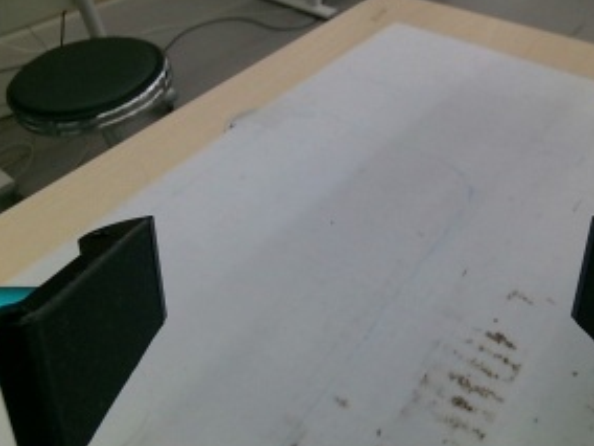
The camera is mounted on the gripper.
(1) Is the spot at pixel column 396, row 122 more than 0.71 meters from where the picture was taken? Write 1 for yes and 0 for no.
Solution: 0
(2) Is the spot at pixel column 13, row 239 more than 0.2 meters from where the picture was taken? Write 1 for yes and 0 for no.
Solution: 1
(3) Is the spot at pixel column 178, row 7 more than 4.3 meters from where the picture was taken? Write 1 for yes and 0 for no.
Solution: 0
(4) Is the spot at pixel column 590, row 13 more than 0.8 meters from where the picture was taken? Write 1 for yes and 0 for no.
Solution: 1
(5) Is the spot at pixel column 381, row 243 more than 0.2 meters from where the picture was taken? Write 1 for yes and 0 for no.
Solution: 1
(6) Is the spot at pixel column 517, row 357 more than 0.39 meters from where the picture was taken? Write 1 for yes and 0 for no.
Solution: 0
